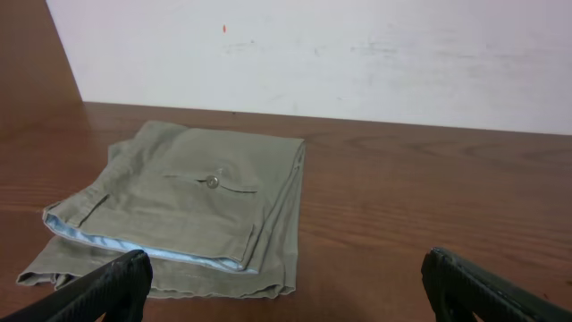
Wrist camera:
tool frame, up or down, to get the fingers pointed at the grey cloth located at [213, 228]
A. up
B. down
B.
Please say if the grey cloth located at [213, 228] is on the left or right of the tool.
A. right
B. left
B.
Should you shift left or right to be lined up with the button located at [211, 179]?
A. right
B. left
B.
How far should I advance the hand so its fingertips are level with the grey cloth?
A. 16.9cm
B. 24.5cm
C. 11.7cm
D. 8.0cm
A.
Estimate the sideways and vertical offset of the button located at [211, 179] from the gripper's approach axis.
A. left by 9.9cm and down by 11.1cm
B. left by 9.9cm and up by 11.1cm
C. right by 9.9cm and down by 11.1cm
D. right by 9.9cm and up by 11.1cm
A.
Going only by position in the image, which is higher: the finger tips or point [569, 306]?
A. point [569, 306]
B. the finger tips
B.
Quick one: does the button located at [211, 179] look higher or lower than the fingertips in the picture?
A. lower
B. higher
B.
